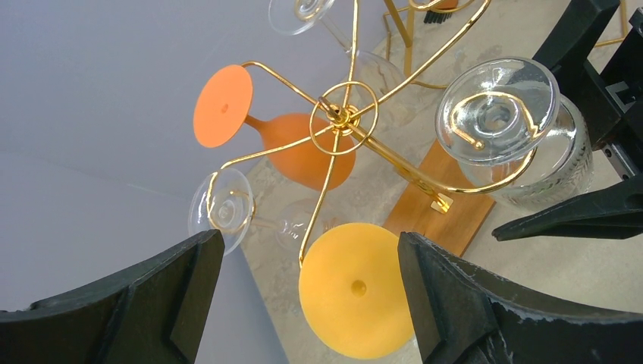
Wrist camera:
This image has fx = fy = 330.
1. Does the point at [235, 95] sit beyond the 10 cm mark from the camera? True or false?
true
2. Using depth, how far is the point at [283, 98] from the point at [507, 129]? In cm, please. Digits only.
53.5
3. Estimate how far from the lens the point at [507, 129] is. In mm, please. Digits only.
155
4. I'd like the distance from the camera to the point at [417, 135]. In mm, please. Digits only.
552
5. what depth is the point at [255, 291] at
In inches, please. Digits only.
25.4
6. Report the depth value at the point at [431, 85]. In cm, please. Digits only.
54.5
